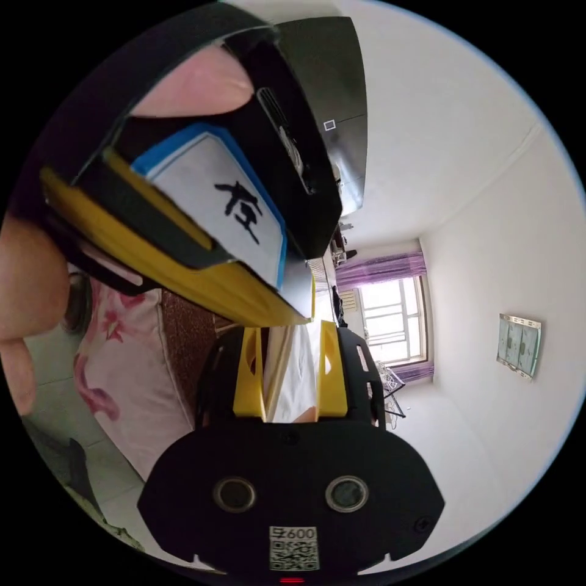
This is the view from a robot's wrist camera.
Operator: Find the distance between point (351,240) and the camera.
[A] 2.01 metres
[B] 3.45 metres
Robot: B
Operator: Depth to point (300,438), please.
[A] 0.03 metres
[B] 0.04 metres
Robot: B
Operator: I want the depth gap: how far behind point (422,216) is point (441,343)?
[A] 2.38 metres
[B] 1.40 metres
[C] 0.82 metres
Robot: C
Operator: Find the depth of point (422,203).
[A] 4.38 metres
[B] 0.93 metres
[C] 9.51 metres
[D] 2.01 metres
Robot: D
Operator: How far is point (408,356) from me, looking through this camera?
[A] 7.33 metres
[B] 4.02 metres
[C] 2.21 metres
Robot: B
